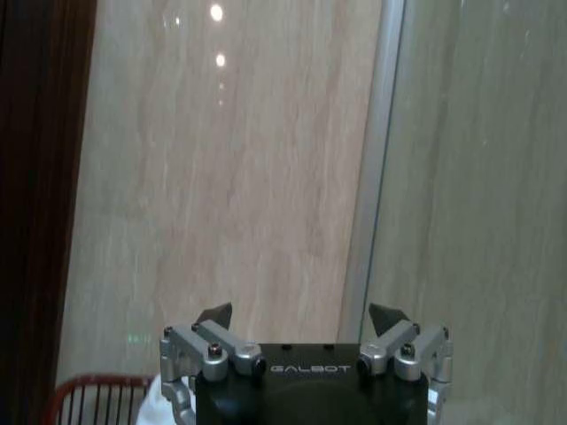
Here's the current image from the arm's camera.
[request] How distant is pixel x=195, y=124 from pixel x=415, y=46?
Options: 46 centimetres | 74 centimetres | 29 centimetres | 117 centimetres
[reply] 46 centimetres
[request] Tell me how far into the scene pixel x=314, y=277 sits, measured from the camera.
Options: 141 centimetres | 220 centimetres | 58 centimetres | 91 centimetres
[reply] 58 centimetres
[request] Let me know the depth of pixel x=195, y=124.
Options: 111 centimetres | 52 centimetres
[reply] 52 centimetres
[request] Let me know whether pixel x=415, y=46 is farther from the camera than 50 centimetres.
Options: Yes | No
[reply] Yes
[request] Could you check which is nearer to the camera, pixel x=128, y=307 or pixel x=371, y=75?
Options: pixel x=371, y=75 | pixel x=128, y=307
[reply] pixel x=128, y=307
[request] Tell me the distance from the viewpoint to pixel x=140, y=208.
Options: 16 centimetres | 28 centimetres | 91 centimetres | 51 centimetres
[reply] 51 centimetres
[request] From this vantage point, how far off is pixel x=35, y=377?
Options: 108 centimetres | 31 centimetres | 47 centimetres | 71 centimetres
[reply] 47 centimetres
